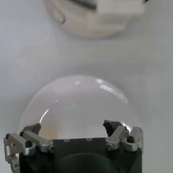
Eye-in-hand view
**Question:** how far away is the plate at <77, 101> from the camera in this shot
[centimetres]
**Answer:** 42.0 cm

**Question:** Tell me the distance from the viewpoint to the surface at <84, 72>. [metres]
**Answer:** 0.444 m

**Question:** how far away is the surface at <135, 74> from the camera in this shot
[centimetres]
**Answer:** 47.7 cm

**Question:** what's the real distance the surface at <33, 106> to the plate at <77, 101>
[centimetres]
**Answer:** 11.7 cm

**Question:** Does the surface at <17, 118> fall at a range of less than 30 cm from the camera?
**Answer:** no

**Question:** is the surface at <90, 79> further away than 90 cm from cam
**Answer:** no

